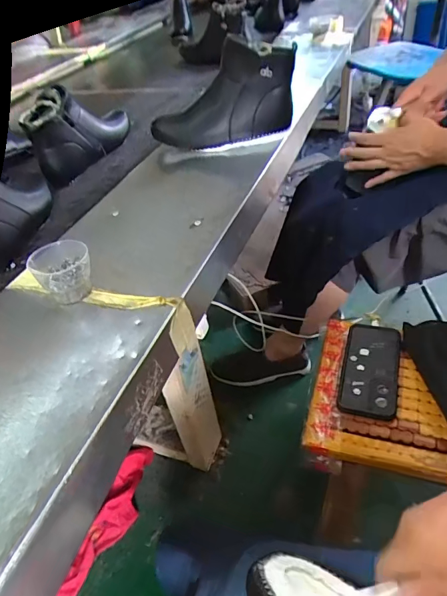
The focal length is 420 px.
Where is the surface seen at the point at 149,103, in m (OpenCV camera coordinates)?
(-0.221, -0.581, 1.252)

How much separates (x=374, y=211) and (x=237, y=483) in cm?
70.3

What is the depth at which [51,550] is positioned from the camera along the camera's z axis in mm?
297

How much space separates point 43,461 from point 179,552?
246 millimetres

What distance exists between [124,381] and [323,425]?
1.069ft

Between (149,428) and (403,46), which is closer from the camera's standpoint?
(149,428)

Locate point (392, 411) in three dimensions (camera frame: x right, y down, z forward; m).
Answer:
(0.230, 0.154, 0.573)

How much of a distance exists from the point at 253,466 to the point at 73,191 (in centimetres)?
77.0

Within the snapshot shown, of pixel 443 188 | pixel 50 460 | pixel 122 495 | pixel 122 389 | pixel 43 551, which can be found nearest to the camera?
pixel 43 551

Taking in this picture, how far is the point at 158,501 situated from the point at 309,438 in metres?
0.577

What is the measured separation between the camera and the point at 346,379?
0.622 meters

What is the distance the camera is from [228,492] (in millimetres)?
1001

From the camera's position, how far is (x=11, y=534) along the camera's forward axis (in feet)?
0.969

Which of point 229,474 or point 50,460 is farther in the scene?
point 229,474

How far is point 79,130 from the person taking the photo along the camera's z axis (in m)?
0.765

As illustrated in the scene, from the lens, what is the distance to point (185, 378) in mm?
778

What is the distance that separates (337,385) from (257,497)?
20.41 inches

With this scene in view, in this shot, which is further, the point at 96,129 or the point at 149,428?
the point at 149,428

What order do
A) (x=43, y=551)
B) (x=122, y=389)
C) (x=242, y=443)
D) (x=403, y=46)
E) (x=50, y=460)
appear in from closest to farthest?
1. (x=43, y=551)
2. (x=50, y=460)
3. (x=122, y=389)
4. (x=242, y=443)
5. (x=403, y=46)

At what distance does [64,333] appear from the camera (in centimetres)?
43.2

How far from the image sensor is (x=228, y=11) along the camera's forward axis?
4.048 feet

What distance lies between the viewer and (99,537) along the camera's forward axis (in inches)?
36.72

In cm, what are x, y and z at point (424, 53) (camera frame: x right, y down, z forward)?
(69.6, -84.6, 145.5)
